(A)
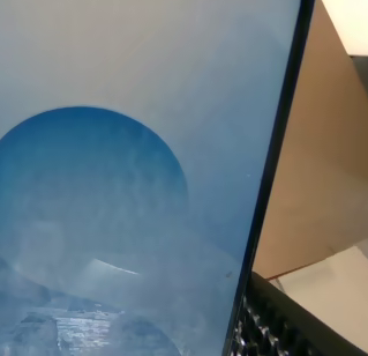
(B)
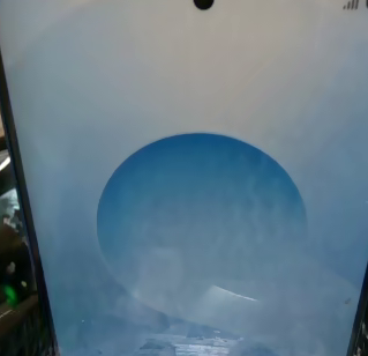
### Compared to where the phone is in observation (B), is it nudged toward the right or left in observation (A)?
Left

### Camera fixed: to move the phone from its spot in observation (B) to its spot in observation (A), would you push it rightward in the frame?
No

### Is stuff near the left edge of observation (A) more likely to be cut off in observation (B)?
No

